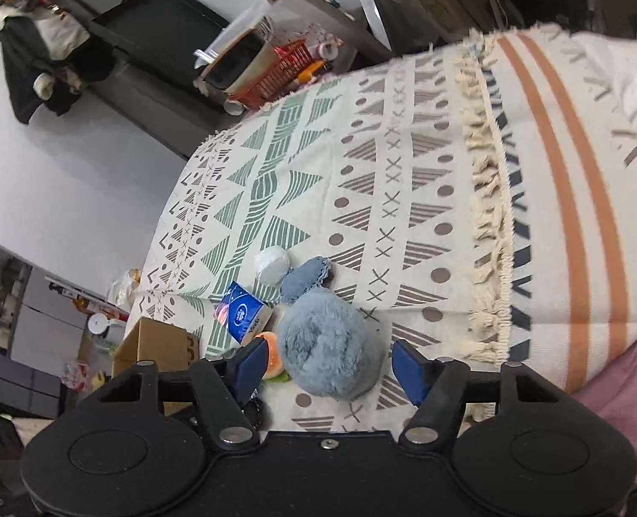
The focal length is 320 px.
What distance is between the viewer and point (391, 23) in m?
0.694

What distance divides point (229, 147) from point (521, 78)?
55.9cm

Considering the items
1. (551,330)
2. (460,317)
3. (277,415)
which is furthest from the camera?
(277,415)

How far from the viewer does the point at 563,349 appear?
16.4 centimetres

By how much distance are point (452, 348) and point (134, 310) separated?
2.231 feet

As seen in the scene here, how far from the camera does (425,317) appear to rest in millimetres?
242

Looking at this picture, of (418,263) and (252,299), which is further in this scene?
(252,299)

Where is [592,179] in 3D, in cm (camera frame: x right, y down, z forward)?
(23.1, -7.0, 18.7)

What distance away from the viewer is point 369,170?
0.358 m

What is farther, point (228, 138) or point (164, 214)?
point (164, 214)

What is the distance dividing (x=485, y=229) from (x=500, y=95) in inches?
7.10

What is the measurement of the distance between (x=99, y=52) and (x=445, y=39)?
52.40 inches

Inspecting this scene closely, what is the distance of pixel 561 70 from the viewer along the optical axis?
223 mm

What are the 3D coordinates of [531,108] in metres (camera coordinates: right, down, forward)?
(0.221, -0.161, 0.249)

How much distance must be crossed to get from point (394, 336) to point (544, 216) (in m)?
0.165

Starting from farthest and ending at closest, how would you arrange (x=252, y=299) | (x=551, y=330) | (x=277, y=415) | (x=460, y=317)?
(x=252, y=299), (x=277, y=415), (x=460, y=317), (x=551, y=330)

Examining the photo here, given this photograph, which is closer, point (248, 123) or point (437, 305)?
point (437, 305)

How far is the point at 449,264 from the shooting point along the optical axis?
0.847 feet

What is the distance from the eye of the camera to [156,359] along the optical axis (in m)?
0.357

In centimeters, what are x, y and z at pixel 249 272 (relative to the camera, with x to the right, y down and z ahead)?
(-8.8, 1.7, 39.8)

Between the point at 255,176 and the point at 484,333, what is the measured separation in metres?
0.430

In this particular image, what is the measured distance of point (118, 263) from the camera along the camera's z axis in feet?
4.541

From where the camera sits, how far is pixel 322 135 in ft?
1.400
